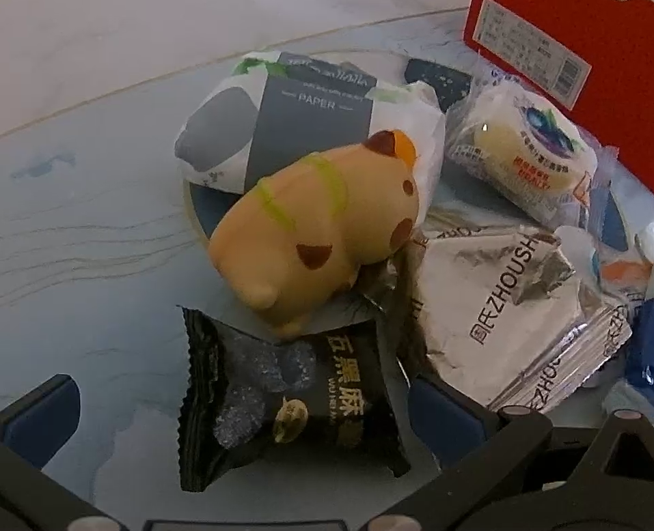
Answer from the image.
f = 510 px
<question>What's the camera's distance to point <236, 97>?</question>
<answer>approx. 20.0cm</answer>
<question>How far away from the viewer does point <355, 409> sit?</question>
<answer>approx. 14.1cm</answer>
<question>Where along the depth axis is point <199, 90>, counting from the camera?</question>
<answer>approx. 27.7cm</answer>
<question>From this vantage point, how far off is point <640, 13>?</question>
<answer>approx. 24.0cm</answer>
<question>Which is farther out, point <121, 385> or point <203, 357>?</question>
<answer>point <121, 385></answer>
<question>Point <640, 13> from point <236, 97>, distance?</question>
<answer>approx. 25.1cm</answer>
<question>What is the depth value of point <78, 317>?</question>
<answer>approx. 17.7cm</answer>
